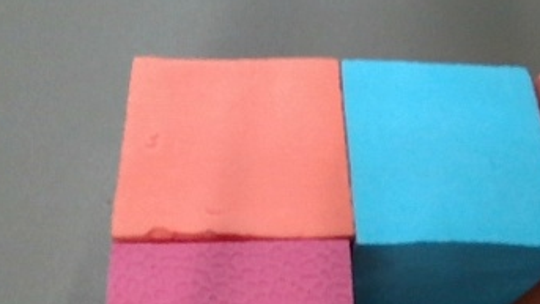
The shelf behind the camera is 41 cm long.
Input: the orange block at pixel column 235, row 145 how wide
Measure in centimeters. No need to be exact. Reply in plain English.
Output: roughly 6 cm
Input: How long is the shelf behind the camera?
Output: 41 cm
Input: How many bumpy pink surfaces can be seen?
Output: There is one bumpy pink surface.
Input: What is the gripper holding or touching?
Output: Can't tell, no gripper clearly visible
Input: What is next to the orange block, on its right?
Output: A bright blue block is next to it on the right.
